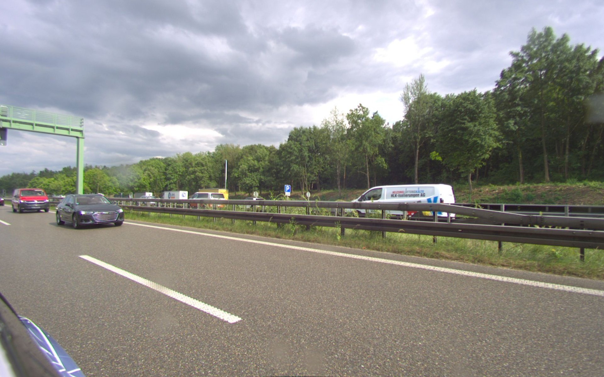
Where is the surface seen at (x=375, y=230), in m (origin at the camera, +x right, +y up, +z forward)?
(2.01, -1.07, 8.11)

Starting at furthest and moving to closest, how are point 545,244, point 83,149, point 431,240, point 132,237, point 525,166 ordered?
point 525,166, point 83,149, point 132,237, point 431,240, point 545,244

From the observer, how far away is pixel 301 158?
67.7 metres

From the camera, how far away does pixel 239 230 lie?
11.3 m

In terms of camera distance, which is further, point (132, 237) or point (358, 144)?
point (358, 144)

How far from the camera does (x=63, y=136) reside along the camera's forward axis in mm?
29413

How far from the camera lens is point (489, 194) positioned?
1156 centimetres

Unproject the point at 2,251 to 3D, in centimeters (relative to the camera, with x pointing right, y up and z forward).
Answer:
(-766, -161, 815)

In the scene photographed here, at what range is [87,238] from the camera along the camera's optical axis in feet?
34.2

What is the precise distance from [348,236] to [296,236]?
1.61 meters

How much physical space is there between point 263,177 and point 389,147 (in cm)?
2977

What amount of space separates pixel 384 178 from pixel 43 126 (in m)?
58.7

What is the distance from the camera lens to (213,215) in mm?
13016

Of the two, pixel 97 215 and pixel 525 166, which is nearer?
pixel 97 215

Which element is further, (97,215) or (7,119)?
(7,119)

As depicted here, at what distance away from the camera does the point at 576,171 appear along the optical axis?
124ft

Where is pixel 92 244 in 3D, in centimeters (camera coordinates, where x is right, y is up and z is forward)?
(-603, -162, 923)

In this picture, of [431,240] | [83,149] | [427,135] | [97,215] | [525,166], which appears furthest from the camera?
[427,135]

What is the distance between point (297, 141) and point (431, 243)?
64.4 metres

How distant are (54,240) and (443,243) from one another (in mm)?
11677

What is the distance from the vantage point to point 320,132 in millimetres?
71833

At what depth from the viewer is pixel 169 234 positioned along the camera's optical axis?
11328 mm

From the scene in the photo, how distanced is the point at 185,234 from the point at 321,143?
49375 mm
